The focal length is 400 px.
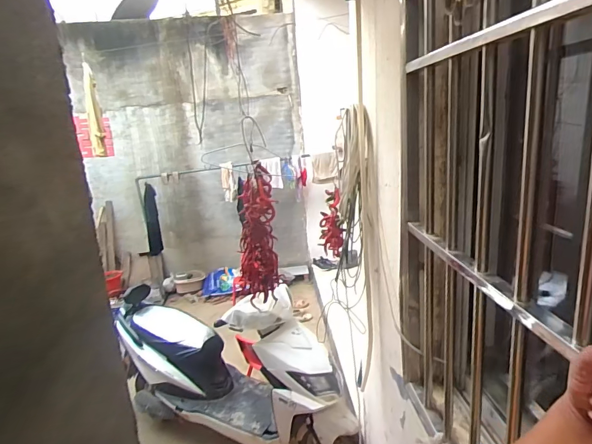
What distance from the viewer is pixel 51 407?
109.6cm

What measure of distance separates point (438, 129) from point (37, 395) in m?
1.22

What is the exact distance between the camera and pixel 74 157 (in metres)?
1.26

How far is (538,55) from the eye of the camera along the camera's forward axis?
20.27 inches

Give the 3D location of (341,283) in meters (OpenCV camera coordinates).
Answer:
(0.190, 0.254, 1.639)

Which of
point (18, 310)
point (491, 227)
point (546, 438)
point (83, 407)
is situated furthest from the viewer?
point (83, 407)

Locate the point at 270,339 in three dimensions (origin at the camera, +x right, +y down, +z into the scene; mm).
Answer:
(-127, 599, 2019)

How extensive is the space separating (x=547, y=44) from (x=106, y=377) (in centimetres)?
145.1

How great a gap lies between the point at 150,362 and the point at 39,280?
1.41 metres

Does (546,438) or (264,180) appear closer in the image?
(546,438)

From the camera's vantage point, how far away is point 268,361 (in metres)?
1.94

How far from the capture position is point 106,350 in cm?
136.0

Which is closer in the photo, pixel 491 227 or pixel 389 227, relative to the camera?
pixel 491 227

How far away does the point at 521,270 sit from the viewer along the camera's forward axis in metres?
0.58

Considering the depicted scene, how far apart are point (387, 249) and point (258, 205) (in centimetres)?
50.2

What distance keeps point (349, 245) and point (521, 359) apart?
39.78 inches

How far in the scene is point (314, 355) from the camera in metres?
2.04

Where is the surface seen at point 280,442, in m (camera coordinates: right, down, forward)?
(-0.081, 1.119, 2.014)

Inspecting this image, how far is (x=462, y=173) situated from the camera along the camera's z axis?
776 millimetres

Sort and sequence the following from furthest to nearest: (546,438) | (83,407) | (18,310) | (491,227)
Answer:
1. (83,407)
2. (18,310)
3. (491,227)
4. (546,438)

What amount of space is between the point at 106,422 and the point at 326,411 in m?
1.13

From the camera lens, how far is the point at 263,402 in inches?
90.43

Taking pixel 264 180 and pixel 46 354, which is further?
pixel 264 180
